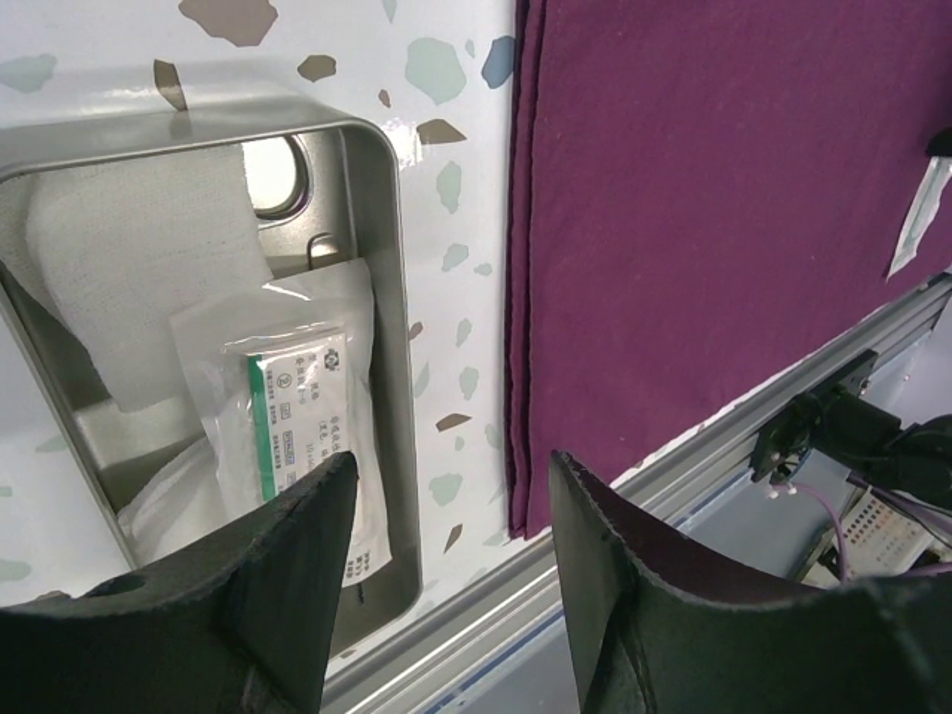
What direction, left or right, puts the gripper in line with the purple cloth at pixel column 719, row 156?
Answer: right
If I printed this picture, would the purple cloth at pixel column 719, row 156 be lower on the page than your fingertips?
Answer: no
